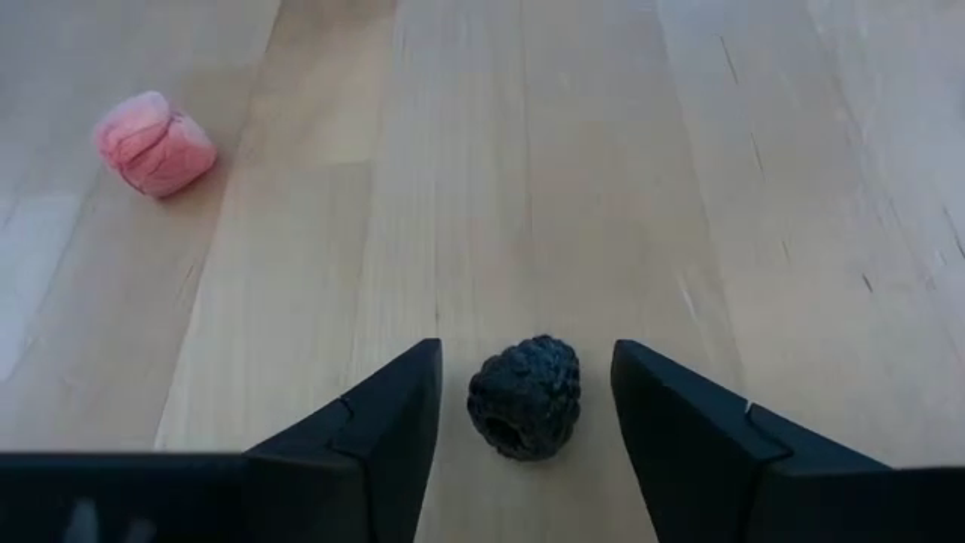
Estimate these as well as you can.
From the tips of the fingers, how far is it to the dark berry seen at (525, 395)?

Close to 0.5 inches.

